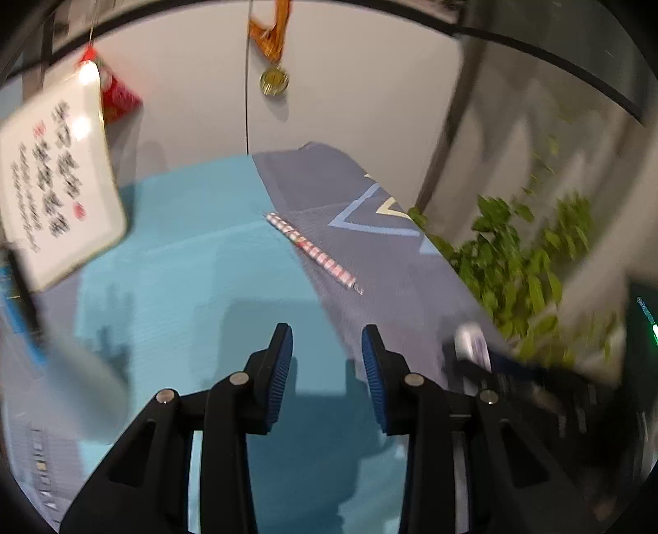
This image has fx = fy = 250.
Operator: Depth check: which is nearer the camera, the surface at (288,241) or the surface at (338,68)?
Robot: The surface at (288,241), by the look of it.
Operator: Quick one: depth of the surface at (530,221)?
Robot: It's 36.8 centimeters away.
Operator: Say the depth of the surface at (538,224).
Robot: Looks like 44.2 centimeters.
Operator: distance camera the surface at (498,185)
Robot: Approximately 54.6 centimeters.
